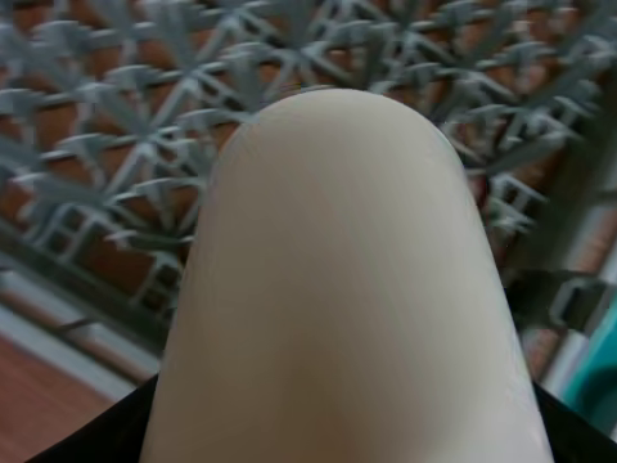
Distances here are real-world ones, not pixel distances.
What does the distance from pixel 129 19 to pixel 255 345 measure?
304mm

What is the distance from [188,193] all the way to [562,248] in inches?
9.56

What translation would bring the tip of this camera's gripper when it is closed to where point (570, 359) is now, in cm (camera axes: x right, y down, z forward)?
(11.8, 2.7, 9.3)

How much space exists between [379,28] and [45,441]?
0.360 metres

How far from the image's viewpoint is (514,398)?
0.066 meters

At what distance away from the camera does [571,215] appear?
244 mm

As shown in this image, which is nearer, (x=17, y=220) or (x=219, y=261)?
(x=219, y=261)

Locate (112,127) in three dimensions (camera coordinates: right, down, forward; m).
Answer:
(-0.134, -0.071, 0.297)

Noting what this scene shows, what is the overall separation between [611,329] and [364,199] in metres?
0.306

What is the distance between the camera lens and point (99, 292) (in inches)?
11.39

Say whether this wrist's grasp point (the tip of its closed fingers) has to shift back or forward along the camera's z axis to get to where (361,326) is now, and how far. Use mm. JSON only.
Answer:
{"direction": "back", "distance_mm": 29}

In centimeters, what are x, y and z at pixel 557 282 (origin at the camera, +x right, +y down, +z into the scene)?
(13.8, 2.8, 22.1)

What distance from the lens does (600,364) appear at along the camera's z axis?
28.5 centimetres

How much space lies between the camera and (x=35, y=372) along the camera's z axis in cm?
29.2

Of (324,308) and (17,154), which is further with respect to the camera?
(17,154)

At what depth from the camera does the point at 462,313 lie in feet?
0.229

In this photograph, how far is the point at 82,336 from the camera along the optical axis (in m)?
0.225

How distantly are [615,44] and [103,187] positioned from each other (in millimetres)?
379

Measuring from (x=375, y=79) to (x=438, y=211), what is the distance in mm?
231

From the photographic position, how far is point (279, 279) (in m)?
0.072

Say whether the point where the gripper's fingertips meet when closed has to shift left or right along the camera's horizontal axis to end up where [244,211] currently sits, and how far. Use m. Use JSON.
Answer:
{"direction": "left", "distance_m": 0.019}

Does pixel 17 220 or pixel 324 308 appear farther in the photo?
pixel 17 220

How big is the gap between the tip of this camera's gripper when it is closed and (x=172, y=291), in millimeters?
220

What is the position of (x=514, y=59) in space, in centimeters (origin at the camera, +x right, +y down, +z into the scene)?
(15.1, -12.5, 29.2)

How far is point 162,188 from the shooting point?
29.5cm
